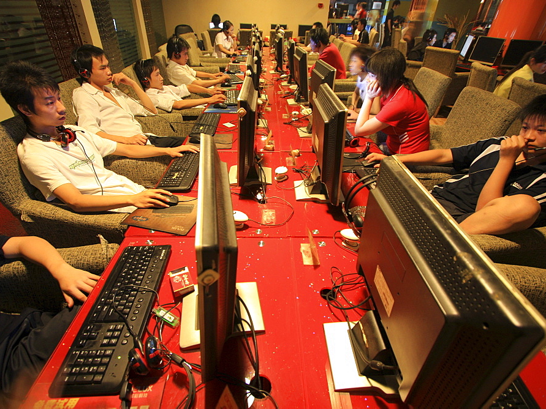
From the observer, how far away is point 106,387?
0.69 meters

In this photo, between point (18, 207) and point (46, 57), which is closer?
point (18, 207)

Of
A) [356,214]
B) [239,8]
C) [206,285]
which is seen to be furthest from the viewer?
[239,8]

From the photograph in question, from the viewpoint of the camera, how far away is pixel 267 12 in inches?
329

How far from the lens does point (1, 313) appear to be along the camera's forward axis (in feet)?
3.33

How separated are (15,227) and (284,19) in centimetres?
877

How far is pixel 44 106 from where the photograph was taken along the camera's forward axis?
4.40 ft

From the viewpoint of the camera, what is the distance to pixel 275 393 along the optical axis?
70 cm

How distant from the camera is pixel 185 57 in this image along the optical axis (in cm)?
359

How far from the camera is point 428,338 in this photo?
47 cm

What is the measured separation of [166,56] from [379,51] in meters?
2.95

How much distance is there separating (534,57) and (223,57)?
5.05 metres

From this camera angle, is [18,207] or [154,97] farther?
[154,97]

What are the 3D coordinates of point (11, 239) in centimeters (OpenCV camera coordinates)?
(-102, 14, 112)

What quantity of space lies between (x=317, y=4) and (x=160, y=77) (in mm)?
7332

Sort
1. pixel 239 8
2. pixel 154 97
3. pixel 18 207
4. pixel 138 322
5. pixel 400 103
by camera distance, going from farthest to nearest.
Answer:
pixel 239 8
pixel 154 97
pixel 400 103
pixel 18 207
pixel 138 322

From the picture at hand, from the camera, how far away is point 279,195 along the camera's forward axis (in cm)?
147

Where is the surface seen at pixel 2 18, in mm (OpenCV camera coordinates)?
(-2448, -1689, 2610)

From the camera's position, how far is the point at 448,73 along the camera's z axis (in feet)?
12.5

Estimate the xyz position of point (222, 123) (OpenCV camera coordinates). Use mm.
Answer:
(-414, -667, 2349)

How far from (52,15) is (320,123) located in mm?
3621

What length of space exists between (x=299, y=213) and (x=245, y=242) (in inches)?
12.5
